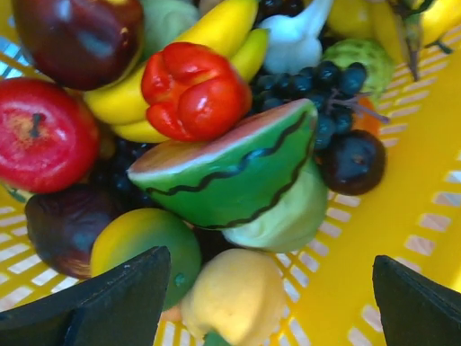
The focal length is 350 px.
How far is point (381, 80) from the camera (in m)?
0.31
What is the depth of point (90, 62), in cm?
20.8
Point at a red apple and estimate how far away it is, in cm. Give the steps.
Location: (39, 138)
Edge pixels: (39, 80), (39, 192)
Span in the image = 192 - 80 = 112 px
Real span ~ 7.5 cm
Distance = focal length * real span / span in the image = 350 * 7.5 / 112 = 23.4 cm
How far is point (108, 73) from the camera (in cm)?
21.7
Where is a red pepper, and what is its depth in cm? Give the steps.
Location: (195, 92)
Edge pixels: (152, 55), (227, 130)
Span in the image = sqrt((227 - 152)**2 + (130 - 55)**2) = 106 px
Real span ~ 6.4 cm
Distance = focal length * real span / span in the image = 350 * 6.4 / 106 = 21.1 cm
